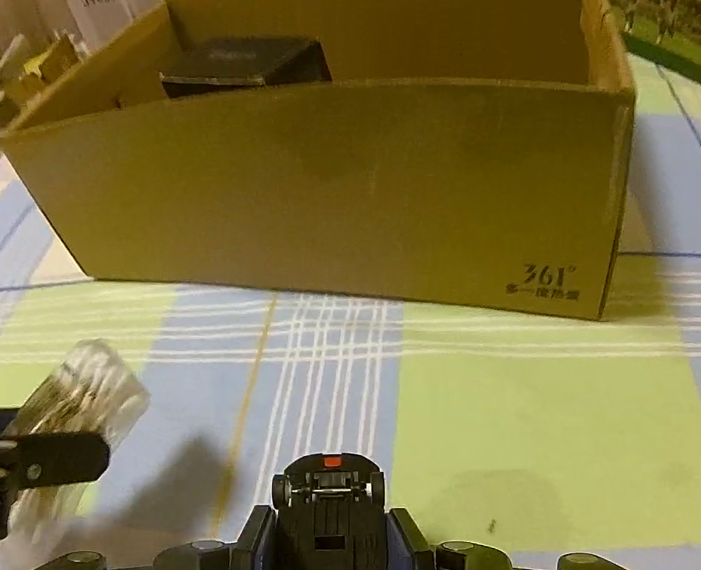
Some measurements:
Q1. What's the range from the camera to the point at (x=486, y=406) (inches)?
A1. 9.7 in

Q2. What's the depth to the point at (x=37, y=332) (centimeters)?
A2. 34.8 cm

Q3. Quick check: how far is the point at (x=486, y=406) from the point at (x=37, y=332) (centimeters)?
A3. 29.7 cm

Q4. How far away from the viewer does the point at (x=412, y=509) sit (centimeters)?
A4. 21.8 cm

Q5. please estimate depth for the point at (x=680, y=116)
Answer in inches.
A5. 15.7 in

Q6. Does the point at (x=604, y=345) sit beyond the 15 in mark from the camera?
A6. no

